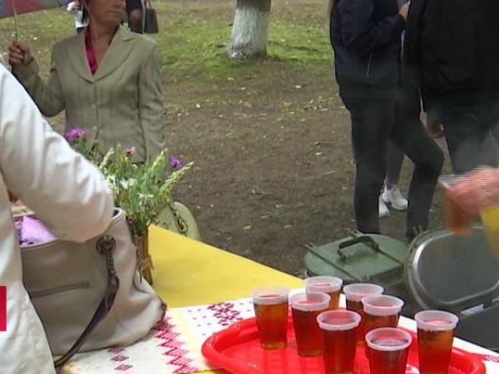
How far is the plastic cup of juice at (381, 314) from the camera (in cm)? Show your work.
Opposite edges: (362, 308), (402, 308)
Physical size ≈ 8.8 cm
Size in pixels = 402 - 362 = 40 px
Focal length ≈ 960 px
Distance = focal length · physical size / size in pixels = 960 · 8.8 / 40 = 211.2 cm
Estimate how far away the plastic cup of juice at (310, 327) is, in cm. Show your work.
Opposite edges: (309, 291), (309, 357)
Physical size ≈ 14.7 cm
Size in pixels = 357 - 291 = 66 px
Distance = focal length · physical size / size in pixels = 960 · 14.7 / 66 = 213.8 cm
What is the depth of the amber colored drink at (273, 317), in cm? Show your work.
Opposite edges: (271, 292), (272, 349)
Physical size ≈ 13.1 cm
Size in pixels = √((272 - 271)² + (349 - 292)²) = 57 px
Distance = focal length · physical size / size in pixels = 960 · 13.1 / 57 = 220.6 cm
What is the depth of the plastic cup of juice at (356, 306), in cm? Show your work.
Opposite edges: (363, 282), (363, 336)
Physical size ≈ 12.1 cm
Size in pixels = 336 - 282 = 54 px
Distance = focal length · physical size / size in pixels = 960 · 12.1 / 54 = 215.1 cm
